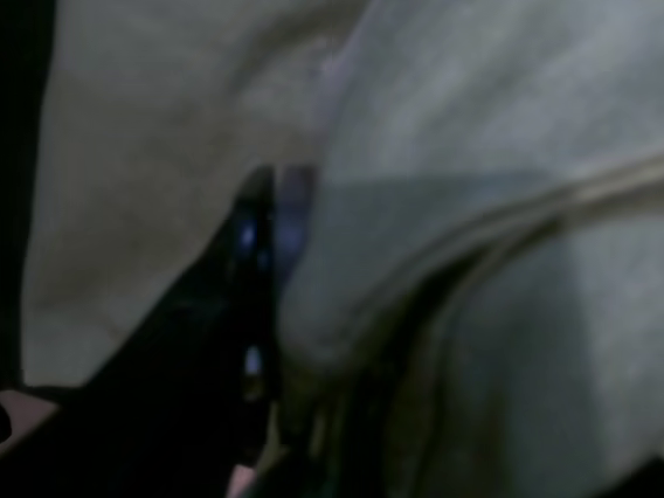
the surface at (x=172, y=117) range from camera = 167 millimeters
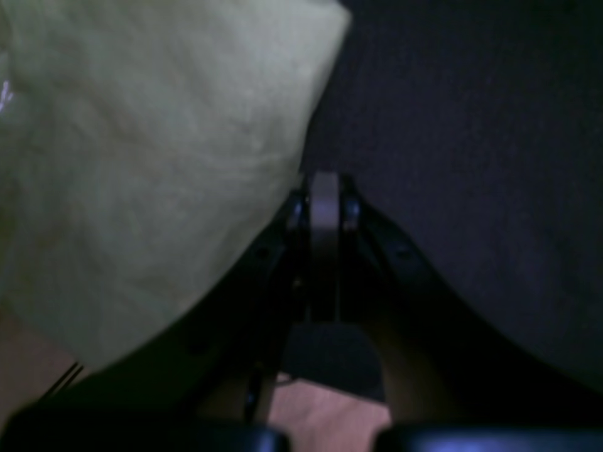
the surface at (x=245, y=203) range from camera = 191 millimeters
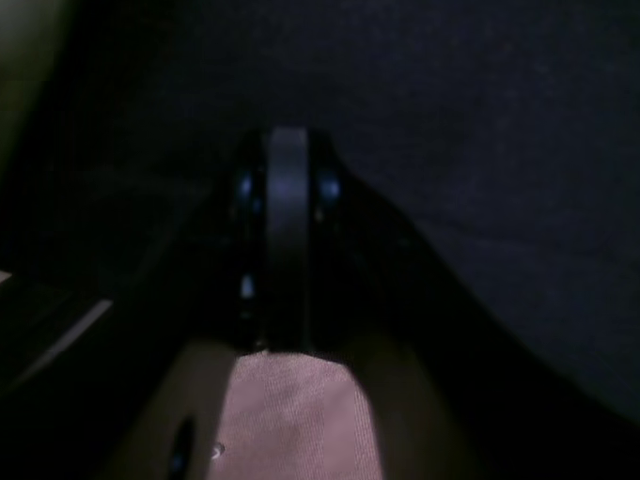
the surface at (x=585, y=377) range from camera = 170 millimeters
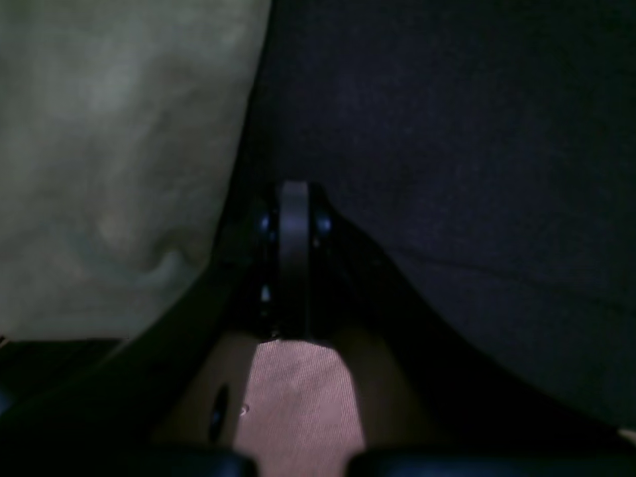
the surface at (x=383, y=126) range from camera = 142 millimeters
